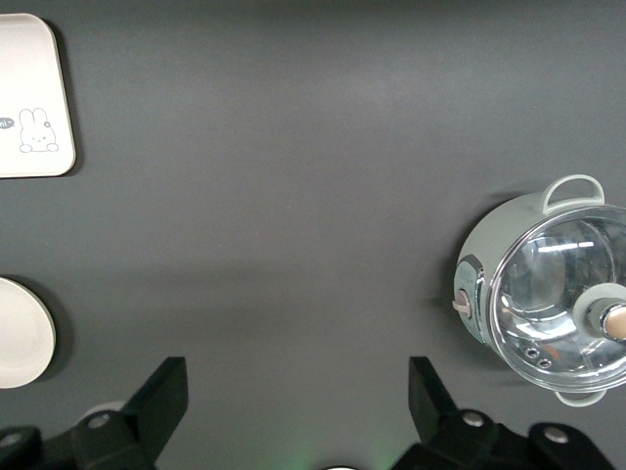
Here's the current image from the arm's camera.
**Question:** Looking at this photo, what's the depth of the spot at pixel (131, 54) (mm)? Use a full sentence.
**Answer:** From the lens, the spot at pixel (131, 54) is about 540 millimetres away.

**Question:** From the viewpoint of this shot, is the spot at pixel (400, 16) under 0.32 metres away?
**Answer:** no

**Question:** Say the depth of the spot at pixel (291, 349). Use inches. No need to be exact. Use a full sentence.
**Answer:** Measured from the camera, the spot at pixel (291, 349) is 25 inches away.

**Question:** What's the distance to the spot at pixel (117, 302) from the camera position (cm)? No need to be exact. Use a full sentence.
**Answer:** The estimated depth of the spot at pixel (117, 302) from the camera is 62 centimetres.

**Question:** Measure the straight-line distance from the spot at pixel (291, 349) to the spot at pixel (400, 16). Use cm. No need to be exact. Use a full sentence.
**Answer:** The real-world distance between the spot at pixel (291, 349) and the spot at pixel (400, 16) is approximately 53 centimetres.

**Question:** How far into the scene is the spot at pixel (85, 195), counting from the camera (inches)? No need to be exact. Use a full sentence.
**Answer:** The camera is separated from the spot at pixel (85, 195) by 23 inches.

